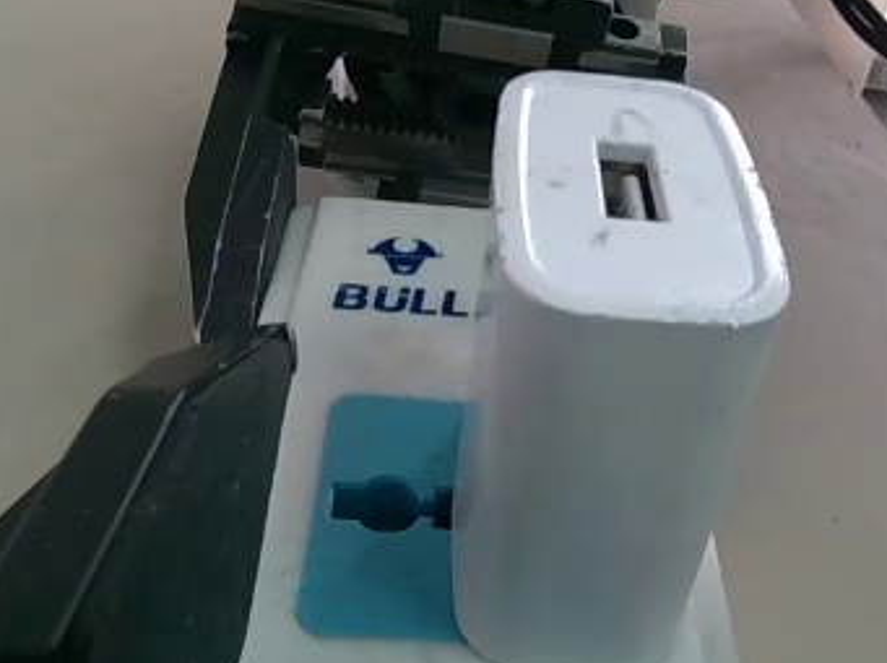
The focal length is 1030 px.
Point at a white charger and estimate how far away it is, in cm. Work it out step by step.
Position in the image: (609, 362)
Opposite edges: (484, 363), (750, 395)
Size in the image = sqrt((750 - 484)^2 + (395 - 363)^2) = 268 px
Real size ≈ 2.3 cm
Distance = focal length * real size / size in the image = 1030 * 2.3 / 268 = 8.8 cm
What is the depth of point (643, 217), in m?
0.10
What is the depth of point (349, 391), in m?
0.14
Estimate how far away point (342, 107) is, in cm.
20.2
